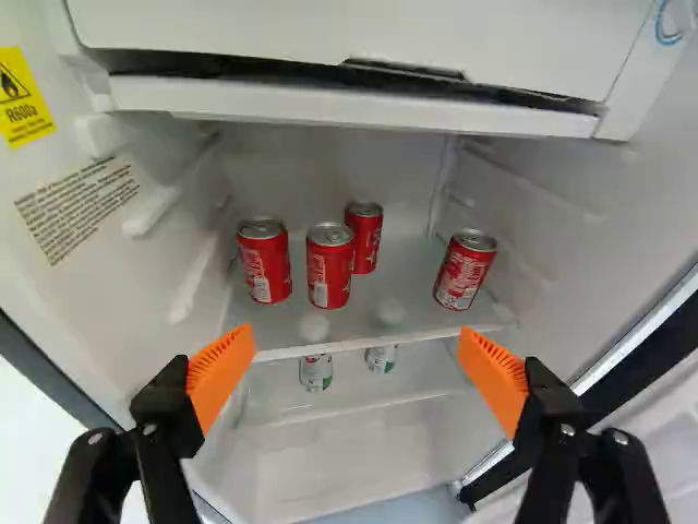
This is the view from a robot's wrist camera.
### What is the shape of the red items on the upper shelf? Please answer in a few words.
Upright cylinders

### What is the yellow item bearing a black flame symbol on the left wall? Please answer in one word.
Sticker

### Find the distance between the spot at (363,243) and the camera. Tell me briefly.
The spot at (363,243) sits about 37.4cm away.

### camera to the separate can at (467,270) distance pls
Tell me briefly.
Somewhere near 32.3cm.

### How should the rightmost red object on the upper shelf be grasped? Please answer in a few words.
Gently around its sides

